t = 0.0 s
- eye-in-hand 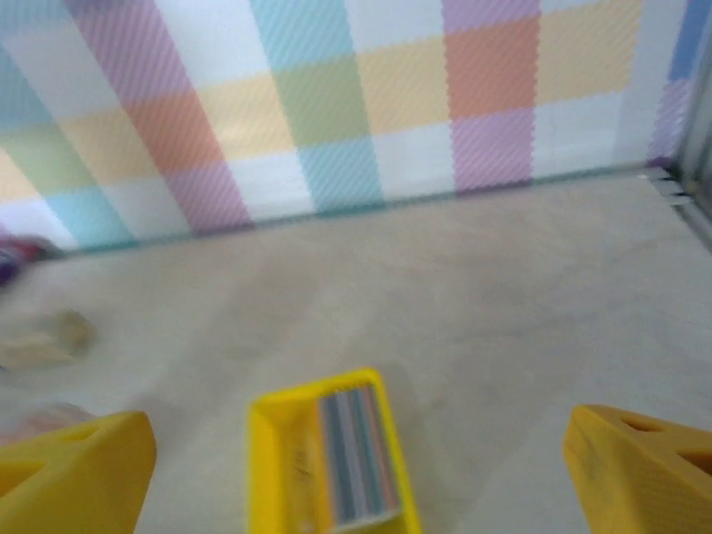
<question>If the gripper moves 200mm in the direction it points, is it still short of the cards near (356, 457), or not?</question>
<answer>No</answer>
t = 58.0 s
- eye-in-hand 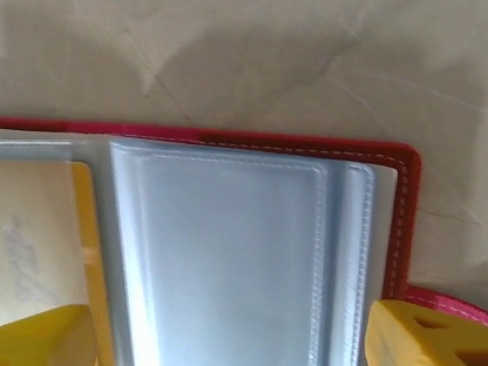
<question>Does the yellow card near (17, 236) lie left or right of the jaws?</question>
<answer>left</answer>
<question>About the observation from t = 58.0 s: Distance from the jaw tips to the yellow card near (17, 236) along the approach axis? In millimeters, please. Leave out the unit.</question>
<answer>53</answer>
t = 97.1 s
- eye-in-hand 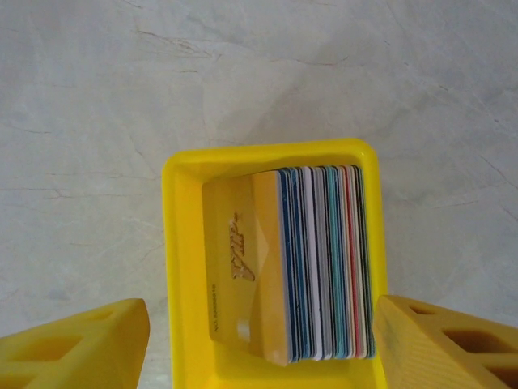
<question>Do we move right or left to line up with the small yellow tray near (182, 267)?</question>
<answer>left</answer>
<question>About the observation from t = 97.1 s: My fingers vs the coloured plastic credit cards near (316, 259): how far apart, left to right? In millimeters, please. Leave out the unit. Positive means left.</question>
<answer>-25</answer>
